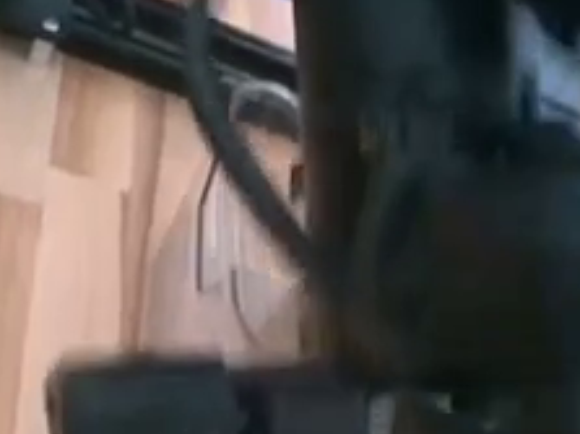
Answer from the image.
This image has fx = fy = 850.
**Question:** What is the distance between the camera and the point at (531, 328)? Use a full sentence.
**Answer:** Along the camera's viewing axis, the point at (531, 328) is 15.0 centimeters out.

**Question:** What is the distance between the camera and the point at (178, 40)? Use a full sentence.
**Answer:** Along the camera's viewing axis, the point at (178, 40) is 55.7 centimeters out.

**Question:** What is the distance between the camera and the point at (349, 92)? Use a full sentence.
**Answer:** Along the camera's viewing axis, the point at (349, 92) is 19.0 centimeters out.

